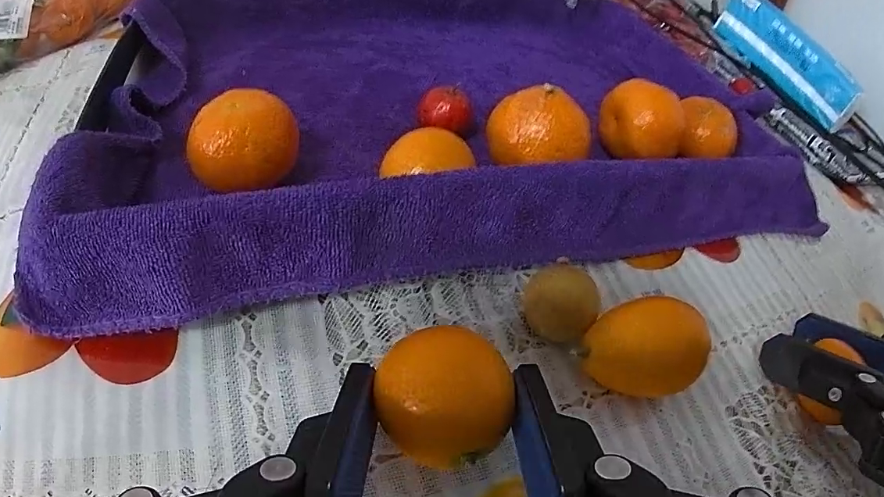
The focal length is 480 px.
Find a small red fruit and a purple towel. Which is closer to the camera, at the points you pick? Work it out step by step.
Small red fruit: at (444, 109), depth: about 19.6 cm
Purple towel: at (123, 243), depth: about 10.8 cm
Compare the depths: 10.8 < 19.6
Closer: purple towel
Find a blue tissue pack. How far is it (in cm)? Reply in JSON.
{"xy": [753, 27], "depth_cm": 34.7}
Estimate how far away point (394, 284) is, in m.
0.16
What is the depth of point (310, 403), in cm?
12.5
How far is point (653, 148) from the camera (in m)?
0.20
